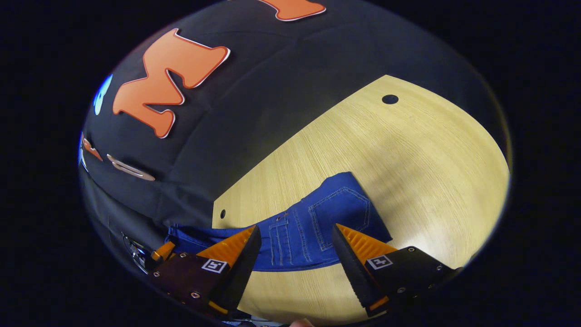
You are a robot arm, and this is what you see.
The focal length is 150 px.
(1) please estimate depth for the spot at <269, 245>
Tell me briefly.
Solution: 310 mm from the camera.
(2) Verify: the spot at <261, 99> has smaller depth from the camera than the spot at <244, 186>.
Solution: Yes.
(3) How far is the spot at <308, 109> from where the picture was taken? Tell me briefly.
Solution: Around 447 mm.
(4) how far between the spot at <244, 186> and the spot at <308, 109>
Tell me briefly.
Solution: I get 427 mm.
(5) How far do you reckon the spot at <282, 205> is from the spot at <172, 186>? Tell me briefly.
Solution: Around 594 mm, point to point.
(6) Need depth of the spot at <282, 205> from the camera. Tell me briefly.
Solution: Approximately 398 mm.
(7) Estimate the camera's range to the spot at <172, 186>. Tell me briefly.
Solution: Close to 542 mm.
